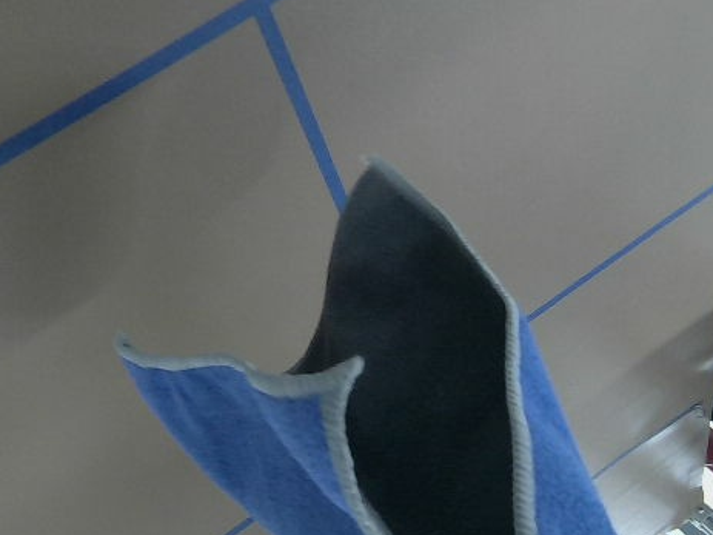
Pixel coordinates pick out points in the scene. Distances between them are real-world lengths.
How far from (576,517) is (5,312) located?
337 mm

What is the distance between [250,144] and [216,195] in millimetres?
37

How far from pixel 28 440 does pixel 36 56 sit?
24.8 cm

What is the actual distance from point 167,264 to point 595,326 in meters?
0.490

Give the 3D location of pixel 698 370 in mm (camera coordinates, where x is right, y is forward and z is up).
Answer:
(455, 964, -138)

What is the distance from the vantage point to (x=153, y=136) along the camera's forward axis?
1.303 ft

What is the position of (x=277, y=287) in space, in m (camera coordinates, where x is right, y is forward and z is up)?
(-0.055, 0.501, -0.014)

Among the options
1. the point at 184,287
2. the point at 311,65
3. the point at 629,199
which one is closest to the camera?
the point at 311,65

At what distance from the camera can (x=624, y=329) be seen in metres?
0.796

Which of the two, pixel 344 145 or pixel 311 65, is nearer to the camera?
pixel 311 65

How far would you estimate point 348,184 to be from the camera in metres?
0.487

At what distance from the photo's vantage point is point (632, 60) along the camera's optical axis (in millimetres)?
574

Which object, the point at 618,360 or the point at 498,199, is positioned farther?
the point at 618,360

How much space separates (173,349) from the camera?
0.480 m

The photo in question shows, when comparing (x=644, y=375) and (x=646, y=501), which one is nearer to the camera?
(x=644, y=375)

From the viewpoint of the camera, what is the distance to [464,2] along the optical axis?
0.462m

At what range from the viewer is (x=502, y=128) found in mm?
537

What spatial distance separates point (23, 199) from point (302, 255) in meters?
0.187

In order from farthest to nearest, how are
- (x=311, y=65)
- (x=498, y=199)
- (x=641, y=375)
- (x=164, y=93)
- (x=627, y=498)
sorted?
1. (x=627, y=498)
2. (x=641, y=375)
3. (x=498, y=199)
4. (x=311, y=65)
5. (x=164, y=93)

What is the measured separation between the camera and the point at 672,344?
88.1 centimetres

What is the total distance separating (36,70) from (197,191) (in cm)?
11.3

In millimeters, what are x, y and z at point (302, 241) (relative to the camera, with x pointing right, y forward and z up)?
(-37, 491, 18)

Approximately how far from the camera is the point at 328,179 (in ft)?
1.563
